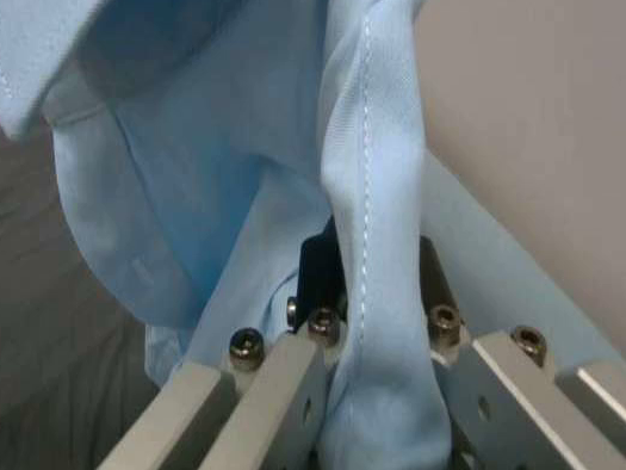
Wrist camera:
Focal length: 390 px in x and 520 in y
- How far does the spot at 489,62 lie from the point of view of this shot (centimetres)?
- 55.3 centimetres.
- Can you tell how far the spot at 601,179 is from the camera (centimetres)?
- 49.9 centimetres.
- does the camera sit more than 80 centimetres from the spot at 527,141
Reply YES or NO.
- NO.
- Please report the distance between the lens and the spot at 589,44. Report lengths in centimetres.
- 46.0 centimetres.
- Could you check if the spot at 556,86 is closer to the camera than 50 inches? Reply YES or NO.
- YES.
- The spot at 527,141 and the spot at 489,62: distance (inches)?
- 4.0 inches.
